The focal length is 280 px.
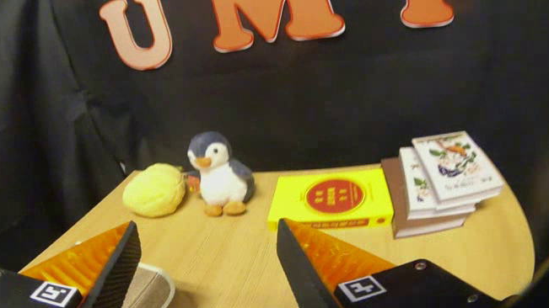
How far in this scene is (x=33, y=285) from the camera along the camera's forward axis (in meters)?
0.06

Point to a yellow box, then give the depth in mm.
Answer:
[332, 198], 593 mm

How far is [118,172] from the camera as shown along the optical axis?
1104 millimetres

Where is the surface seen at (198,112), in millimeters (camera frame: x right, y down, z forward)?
(-254, -155, 889)

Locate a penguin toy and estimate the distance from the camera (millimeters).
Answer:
[220,174], 634 millimeters

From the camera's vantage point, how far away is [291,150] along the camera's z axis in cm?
86.3

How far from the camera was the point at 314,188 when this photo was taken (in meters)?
0.64

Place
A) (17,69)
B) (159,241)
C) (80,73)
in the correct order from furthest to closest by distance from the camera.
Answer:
(80,73)
(17,69)
(159,241)

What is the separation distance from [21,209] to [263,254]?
3.112ft

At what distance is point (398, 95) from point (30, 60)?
1335 millimetres

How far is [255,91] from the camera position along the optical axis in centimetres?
79.0

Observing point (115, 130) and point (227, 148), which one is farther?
point (115, 130)

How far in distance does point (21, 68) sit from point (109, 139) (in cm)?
53.4

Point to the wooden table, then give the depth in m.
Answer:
(229, 270), 0.491 m

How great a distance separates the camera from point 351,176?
2.132ft

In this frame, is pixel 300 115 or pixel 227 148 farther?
pixel 300 115

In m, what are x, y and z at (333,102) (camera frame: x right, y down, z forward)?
(0.168, -0.158, 0.750)

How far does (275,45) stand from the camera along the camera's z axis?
69.7 centimetres

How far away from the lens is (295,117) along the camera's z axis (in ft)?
2.63

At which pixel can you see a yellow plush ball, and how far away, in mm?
(155, 190), 622 mm

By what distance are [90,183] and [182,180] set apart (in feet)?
2.09
